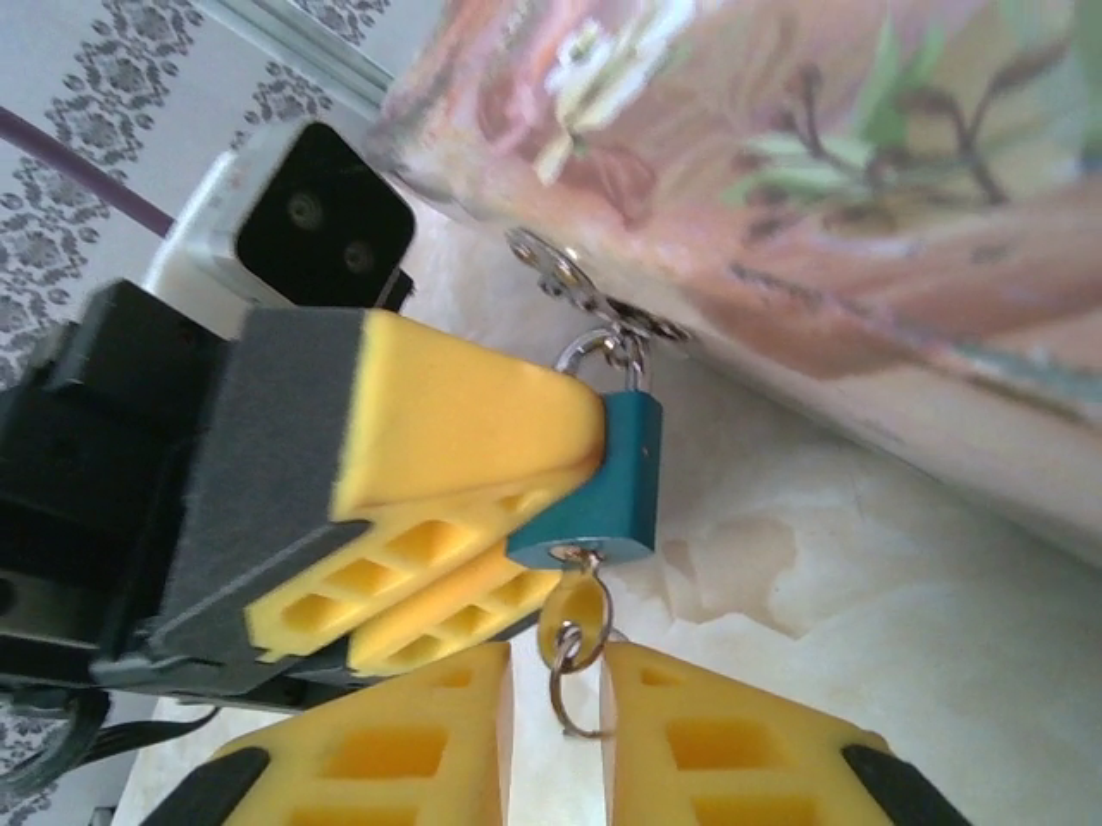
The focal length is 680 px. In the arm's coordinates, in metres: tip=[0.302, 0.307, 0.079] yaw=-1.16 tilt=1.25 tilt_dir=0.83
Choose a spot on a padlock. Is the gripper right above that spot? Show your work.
Padlock: at (606, 517)
Where the gripper would land: (582, 681)
Gap right in the image ≈ 0.011 m
Gap up in the image ≈ 0.020 m
Image right, in the arm's axes = (cos(yaw), sin(yaw)) = (cos(-1.16), sin(-1.16)) = (0.399, -0.917)
Image up, in the arm's axes = (-sin(yaw), cos(yaw)) = (0.917, 0.399)
Move = gap right · image right + gap up · image up = 0.011 · (0.399, -0.917) + 0.020 · (0.917, 0.399) = (0.023, -0.002) m
Goal = tip + move = (0.302, 0.307) + (0.023, -0.002) = (0.325, 0.305) m
Distance to move = √(0.023² + (-0.002)²) = 0.023 m
Lined up (within 0.02 m)? 0.023 ≥ 0.02, so no
